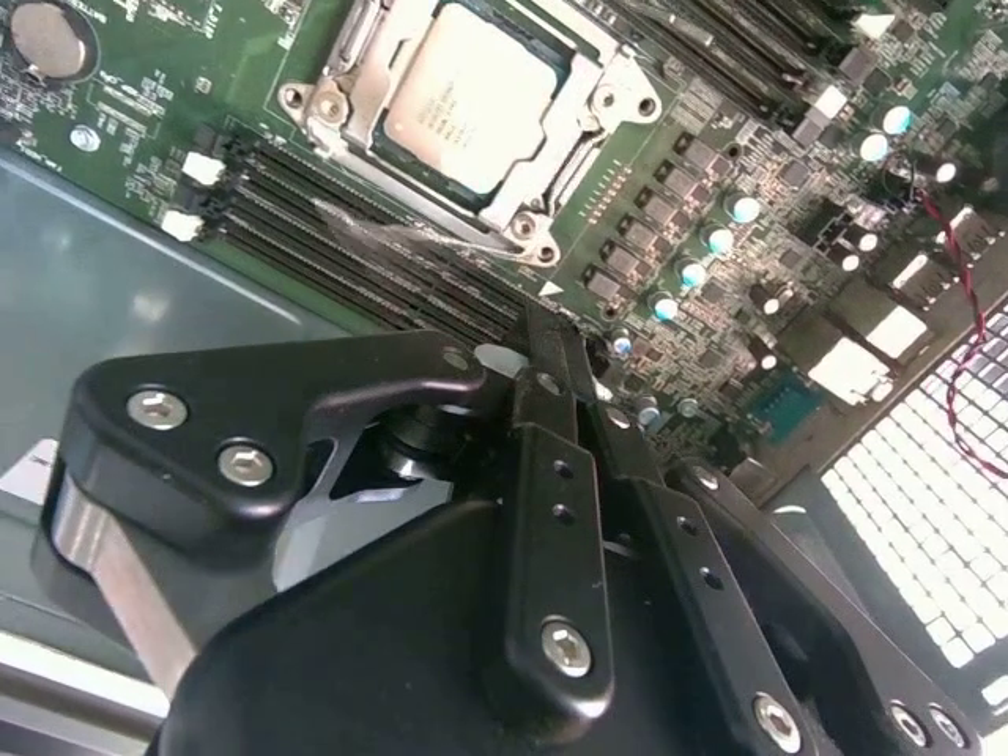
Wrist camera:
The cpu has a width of 0.05m.
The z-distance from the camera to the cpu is 0.19m.
